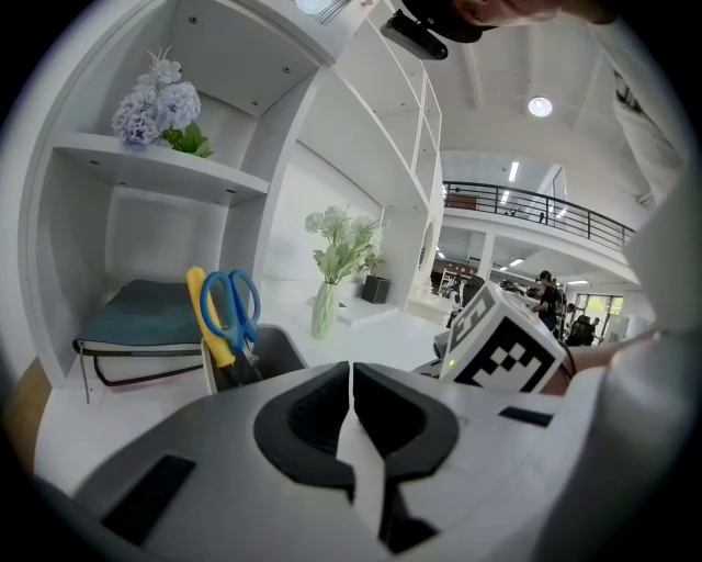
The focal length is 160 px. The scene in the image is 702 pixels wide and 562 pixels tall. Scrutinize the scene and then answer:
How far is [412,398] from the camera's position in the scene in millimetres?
59

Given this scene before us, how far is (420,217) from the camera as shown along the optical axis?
0.741 meters

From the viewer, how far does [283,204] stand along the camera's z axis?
442 mm

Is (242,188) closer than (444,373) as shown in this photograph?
No

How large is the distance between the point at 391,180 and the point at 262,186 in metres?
0.515

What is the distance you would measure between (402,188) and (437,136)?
19.18 inches

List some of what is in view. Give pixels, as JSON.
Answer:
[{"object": "teal notebook", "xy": [136, 312]}]

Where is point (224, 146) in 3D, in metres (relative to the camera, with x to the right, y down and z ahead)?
(-0.289, -0.307, 0.259)

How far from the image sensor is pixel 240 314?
0.474 feet

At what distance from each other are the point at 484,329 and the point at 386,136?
455 millimetres

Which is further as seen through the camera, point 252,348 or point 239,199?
point 239,199

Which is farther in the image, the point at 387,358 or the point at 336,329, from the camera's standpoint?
the point at 336,329

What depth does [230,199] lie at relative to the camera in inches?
8.81

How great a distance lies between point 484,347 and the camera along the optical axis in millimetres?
78

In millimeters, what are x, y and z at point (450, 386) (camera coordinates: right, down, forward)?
(47, 50, 63)

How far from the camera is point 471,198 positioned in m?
3.541

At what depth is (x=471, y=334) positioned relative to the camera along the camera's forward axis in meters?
0.093

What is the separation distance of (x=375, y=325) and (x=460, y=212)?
4.412m
